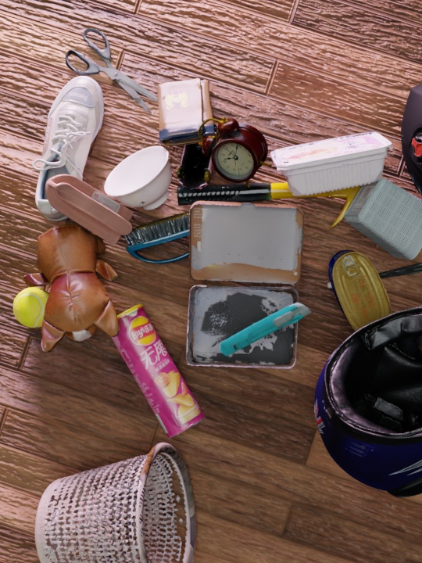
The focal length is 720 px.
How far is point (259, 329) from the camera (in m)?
1.084
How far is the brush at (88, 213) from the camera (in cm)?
110.8
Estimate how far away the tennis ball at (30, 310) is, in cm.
116.0
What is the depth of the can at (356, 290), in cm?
114.3
